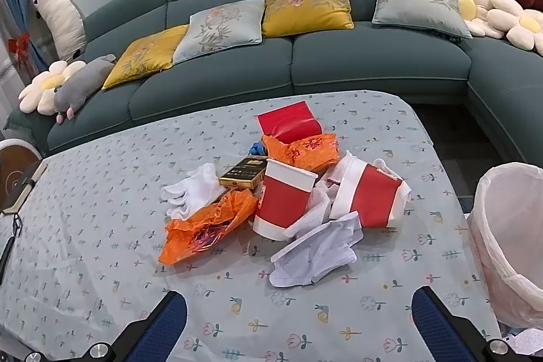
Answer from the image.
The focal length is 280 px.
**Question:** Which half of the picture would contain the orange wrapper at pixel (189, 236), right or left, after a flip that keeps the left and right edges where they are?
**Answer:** Left.

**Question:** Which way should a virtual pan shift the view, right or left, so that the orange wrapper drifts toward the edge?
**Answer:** Right.

